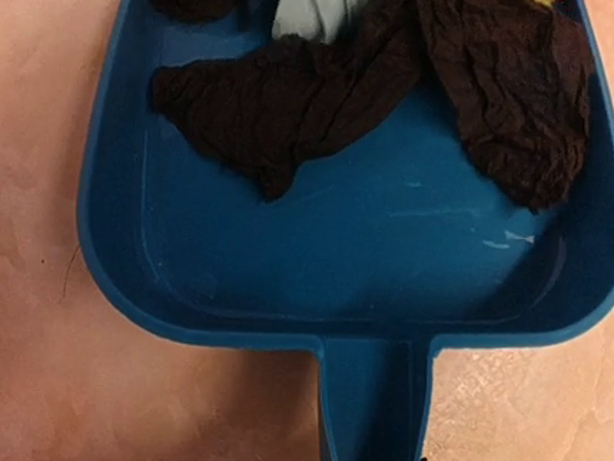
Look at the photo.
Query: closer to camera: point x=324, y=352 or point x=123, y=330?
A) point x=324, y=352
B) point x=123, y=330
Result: A)
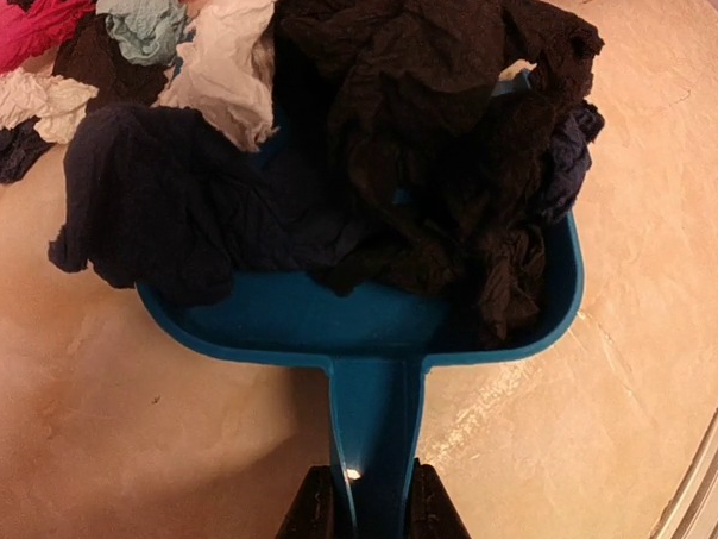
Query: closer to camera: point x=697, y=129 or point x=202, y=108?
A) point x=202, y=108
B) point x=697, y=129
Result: A)
